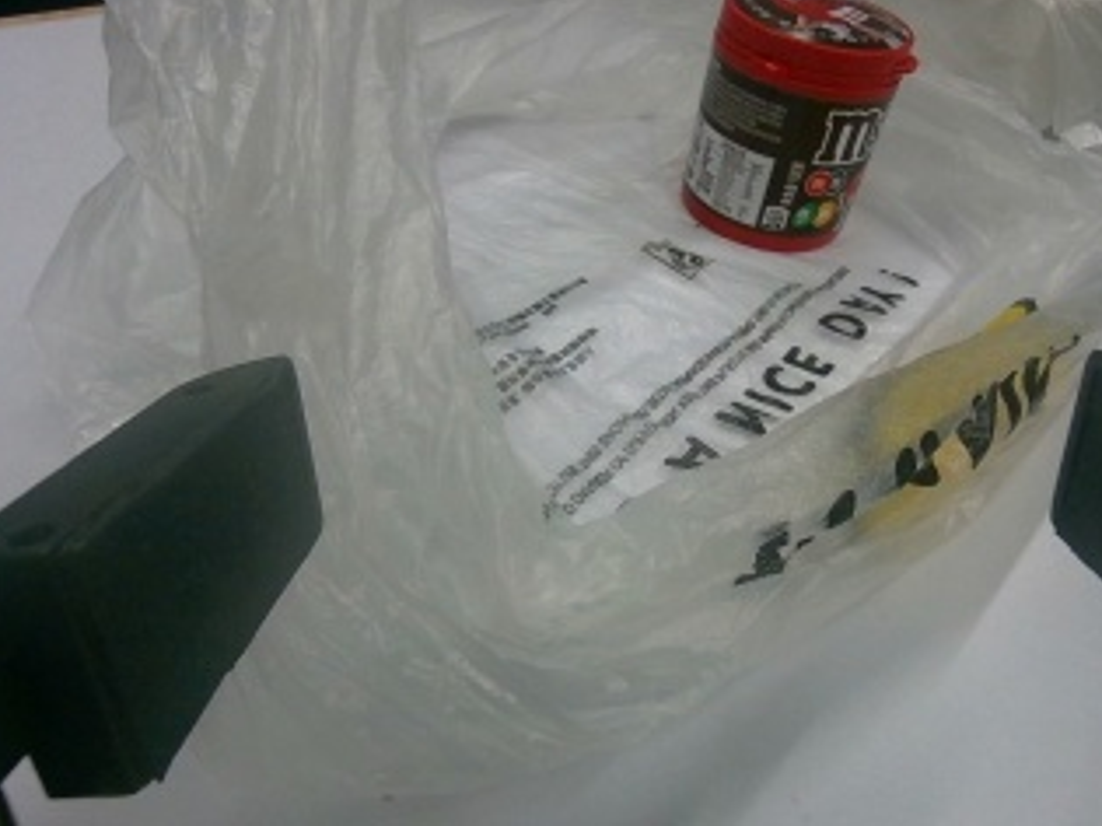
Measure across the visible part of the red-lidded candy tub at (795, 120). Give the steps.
Real span ~ 6.0 cm
Opposite edges: (702, 96), (875, 139)
Apparent span = sqrt((875 - 702)**2 + (139 - 96)**2) = 178 px
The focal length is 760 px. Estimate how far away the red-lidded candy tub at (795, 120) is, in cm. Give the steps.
Depth = focal length * real span / apparent span = 760 * 6.0 / 178 = 25.6 cm
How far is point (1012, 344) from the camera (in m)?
0.193
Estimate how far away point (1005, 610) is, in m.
0.184
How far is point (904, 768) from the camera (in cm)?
15.2
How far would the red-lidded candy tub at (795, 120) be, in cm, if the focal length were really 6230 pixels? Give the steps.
Depth = focal length * real span / apparent span = 6230 * 6.0 / 178 = 210.0 cm
